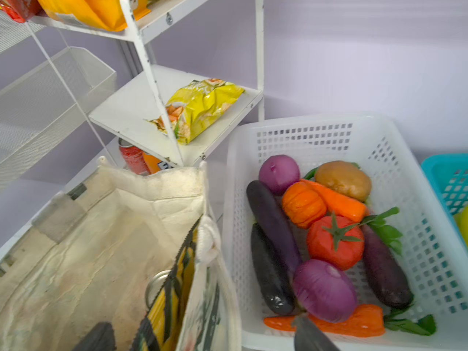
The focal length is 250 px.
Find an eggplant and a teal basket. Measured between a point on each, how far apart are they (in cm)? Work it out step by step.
Eggplant: at (271, 276), depth: about 35.0 cm
Teal basket: at (464, 177), depth: about 34.4 cm
Offset in the image plane: about 30.0 cm
Depth offset = 35.0 - 34.4 = 0.6 cm
Straight-line distance = sqrt(offset in the image plane^2 + depth offset^2) = sqrt(30.0^2 + 0.6^2) = 30.0 cm
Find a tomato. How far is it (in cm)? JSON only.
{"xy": [335, 237], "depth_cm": 34.1}
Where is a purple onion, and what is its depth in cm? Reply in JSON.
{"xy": [325, 292], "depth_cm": 28.9}
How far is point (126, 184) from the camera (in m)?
0.250
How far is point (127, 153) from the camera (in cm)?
49.5
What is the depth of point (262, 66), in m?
0.390
